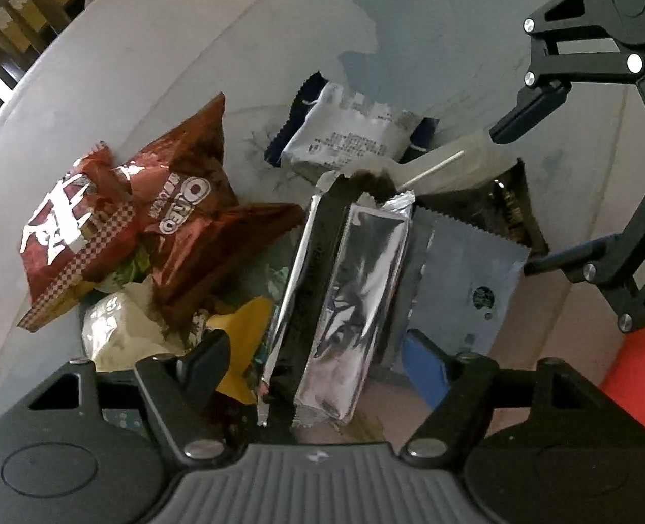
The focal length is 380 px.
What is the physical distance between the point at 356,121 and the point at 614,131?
0.203 meters

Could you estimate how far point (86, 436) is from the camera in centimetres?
5.7

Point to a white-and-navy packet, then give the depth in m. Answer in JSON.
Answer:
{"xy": [351, 136], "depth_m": 0.199}

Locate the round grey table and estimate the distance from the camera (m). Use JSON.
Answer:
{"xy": [169, 60], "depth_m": 0.242}

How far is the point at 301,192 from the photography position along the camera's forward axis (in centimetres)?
21.4

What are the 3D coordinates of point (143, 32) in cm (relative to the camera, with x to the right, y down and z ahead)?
(-15.1, -19.2, 25.2)

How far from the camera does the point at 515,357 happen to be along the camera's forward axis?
0.619ft

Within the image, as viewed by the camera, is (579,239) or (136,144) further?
(136,144)

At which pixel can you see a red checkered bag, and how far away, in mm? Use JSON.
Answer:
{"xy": [72, 233], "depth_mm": 175}

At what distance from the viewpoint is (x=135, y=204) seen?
171 millimetres

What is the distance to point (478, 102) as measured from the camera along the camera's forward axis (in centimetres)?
22.0

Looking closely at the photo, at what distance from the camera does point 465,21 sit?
0.235 m

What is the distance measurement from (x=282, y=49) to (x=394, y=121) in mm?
105

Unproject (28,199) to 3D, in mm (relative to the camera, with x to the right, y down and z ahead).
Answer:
(-229, -46, 228)

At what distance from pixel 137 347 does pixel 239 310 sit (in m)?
0.052

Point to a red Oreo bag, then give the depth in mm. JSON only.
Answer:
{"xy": [199, 218], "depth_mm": 166}

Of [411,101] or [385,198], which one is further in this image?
[411,101]

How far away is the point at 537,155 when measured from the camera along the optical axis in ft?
0.690

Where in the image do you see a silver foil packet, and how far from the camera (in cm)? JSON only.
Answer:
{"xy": [357, 294], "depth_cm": 16.5}

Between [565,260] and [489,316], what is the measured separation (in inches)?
1.86

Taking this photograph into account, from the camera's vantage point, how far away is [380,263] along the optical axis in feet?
0.534

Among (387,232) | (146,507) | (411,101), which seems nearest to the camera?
(146,507)
